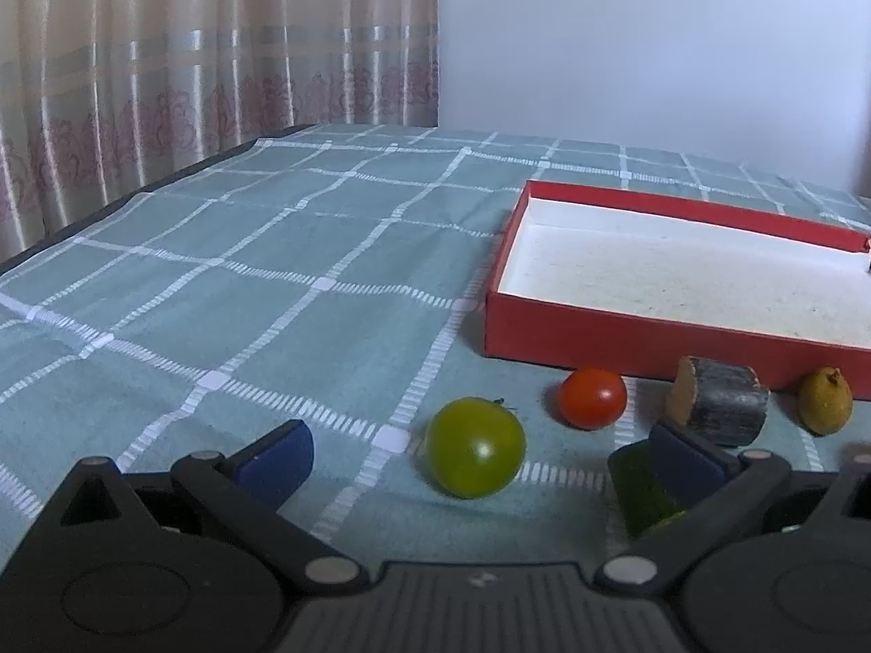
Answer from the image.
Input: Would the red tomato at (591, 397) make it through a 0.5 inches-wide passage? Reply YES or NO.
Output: NO.
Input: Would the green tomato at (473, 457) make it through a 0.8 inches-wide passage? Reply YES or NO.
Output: NO.
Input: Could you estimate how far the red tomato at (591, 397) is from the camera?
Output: 19.3 centimeters.
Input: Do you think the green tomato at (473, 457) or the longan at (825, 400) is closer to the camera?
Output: The green tomato.
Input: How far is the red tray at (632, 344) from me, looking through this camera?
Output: 21.5 centimeters.
